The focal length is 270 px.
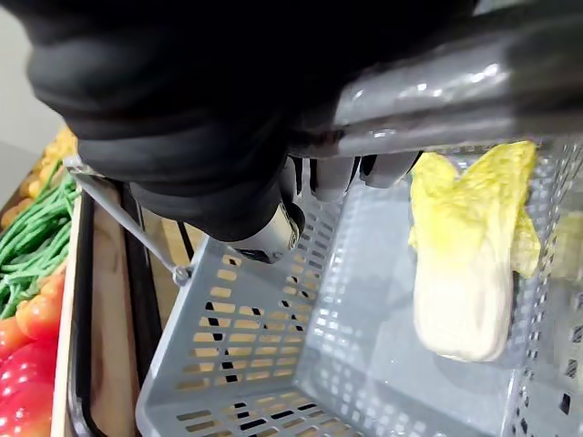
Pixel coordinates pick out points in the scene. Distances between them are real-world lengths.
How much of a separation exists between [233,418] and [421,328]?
7.44 inches

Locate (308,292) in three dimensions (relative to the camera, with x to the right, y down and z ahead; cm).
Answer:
(3.1, 8.0, 34.8)

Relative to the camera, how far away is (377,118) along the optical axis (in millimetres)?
61

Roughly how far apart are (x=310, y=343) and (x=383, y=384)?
9.8cm

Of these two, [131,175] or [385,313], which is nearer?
[131,175]

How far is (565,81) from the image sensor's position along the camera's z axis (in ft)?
0.141

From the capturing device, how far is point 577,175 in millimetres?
165

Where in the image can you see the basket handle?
(455, 86)

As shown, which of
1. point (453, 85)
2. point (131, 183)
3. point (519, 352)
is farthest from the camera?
point (519, 352)

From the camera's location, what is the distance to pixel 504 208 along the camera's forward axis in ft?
0.748

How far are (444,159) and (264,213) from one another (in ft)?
0.880

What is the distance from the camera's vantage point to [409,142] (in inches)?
2.47

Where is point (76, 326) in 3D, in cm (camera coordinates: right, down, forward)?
(-23.6, 11.1, 31.3)

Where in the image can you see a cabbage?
(465, 283)

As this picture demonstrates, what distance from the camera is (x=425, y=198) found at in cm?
27.0

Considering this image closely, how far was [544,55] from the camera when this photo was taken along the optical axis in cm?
4.3

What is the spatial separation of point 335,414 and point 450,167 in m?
0.279

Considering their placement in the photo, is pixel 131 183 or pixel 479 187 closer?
pixel 131 183

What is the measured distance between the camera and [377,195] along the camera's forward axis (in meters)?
0.351
